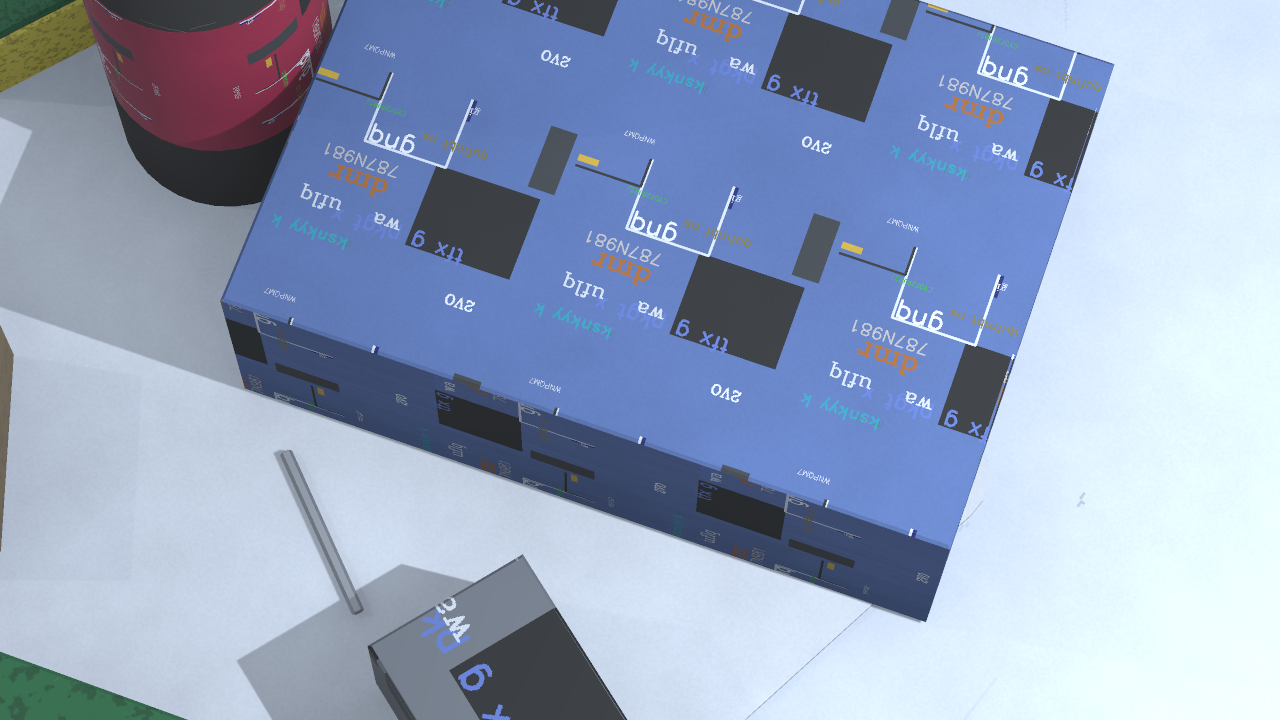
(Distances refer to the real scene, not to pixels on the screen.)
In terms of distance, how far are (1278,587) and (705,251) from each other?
0.589 ft

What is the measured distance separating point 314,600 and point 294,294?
0.092 metres

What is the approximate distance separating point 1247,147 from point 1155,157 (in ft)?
0.083

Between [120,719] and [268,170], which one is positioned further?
[268,170]

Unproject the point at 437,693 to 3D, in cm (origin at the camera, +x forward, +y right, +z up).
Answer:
(91.8, -5.0, -8.2)

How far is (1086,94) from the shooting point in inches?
36.95

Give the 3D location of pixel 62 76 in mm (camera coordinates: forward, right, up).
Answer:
(1013, -156, 77)

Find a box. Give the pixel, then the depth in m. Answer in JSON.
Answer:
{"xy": [676, 258], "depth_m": 0.923}

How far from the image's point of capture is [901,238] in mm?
925

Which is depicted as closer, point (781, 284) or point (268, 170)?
point (781, 284)

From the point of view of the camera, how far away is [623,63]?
940 millimetres

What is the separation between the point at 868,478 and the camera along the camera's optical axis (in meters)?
0.905

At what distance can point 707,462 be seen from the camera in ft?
2.973

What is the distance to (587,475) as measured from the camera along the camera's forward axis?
37.35 inches

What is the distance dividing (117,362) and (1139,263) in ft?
0.897

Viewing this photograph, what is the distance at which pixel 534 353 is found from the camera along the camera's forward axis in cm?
91.5

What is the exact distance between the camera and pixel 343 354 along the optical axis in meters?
0.925
